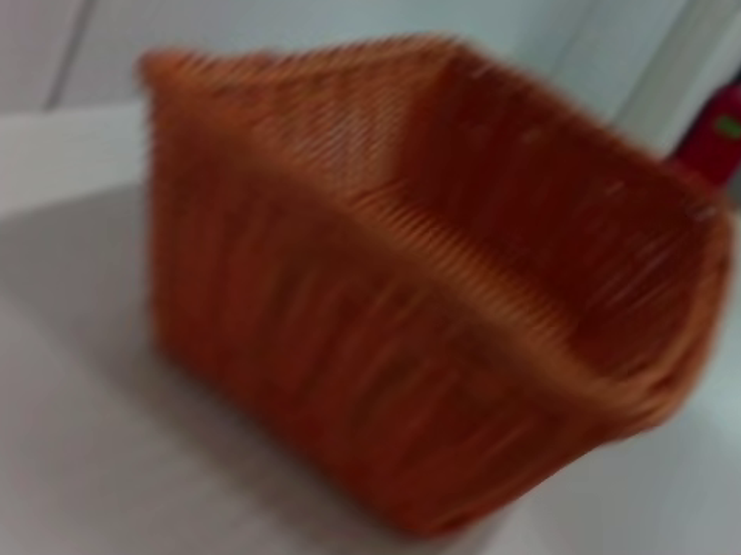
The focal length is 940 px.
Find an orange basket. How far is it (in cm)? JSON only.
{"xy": [417, 265], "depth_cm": 26.1}
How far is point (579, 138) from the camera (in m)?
0.508
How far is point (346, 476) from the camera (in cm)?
31.7
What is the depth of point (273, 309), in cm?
30.1
